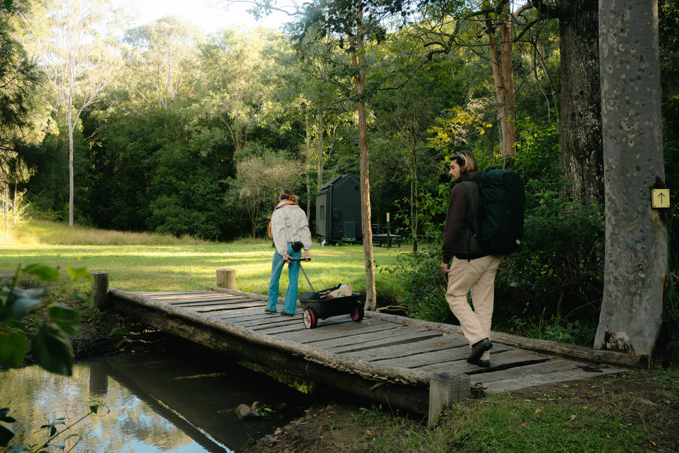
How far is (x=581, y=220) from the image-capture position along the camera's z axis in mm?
6219

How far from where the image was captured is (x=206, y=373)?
27.4 feet

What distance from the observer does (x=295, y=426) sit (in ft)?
17.4

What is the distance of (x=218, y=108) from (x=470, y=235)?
37148mm

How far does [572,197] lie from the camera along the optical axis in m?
7.30

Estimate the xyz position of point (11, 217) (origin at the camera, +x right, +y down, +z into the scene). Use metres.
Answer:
(-20.01, -0.53, 33.59)

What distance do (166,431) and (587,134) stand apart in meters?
6.29

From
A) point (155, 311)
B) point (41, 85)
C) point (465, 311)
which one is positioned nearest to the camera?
point (465, 311)

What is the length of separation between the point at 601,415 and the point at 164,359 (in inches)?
283

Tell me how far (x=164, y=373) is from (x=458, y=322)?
14.5 ft

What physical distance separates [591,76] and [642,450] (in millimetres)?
5338

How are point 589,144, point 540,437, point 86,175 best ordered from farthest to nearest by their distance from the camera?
1. point 86,175
2. point 589,144
3. point 540,437

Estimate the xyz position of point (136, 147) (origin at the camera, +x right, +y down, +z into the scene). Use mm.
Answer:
(-16478, -6439, 44781)

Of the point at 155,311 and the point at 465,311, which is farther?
the point at 155,311

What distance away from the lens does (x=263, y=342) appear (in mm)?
6469

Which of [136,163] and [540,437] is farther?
[136,163]

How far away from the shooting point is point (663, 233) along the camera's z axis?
16.4ft

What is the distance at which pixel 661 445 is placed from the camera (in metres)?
3.39

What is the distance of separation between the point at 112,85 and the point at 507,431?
47.3m

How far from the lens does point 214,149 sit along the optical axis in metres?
42.6

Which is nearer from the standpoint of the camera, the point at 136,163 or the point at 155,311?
the point at 155,311

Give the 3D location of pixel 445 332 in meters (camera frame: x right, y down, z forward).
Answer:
(1.28, 1.29, 6.70)

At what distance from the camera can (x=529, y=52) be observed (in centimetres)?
1836
